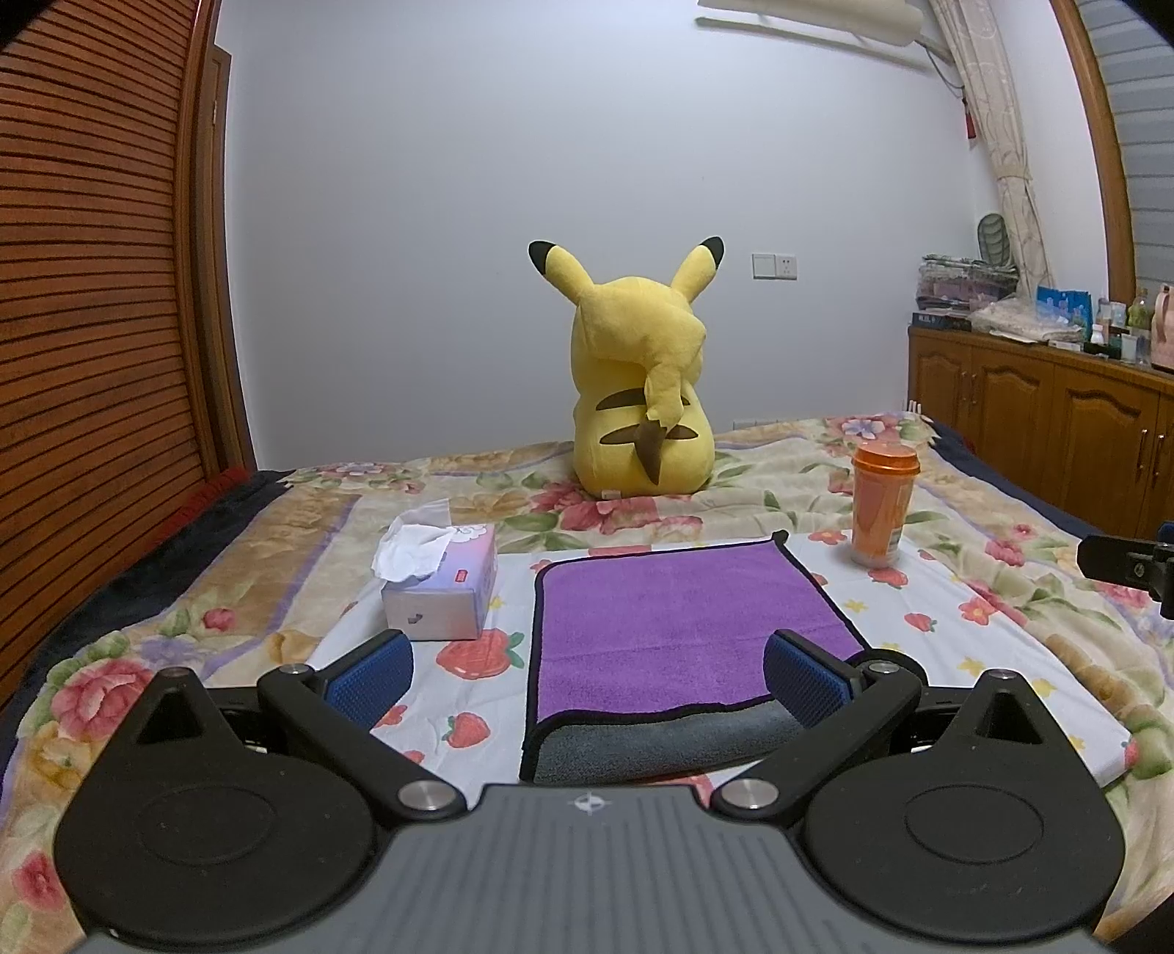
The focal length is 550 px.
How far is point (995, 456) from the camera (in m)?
1.43
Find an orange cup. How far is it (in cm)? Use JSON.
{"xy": [886, 468], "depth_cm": 53.3}
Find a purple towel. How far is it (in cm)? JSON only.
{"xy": [637, 637], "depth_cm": 48.5}
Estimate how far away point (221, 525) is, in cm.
72.5
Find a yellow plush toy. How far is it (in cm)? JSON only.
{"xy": [637, 336], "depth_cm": 79.1}
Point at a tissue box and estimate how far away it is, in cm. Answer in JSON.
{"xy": [446, 604], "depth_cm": 48.4}
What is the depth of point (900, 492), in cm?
53.9
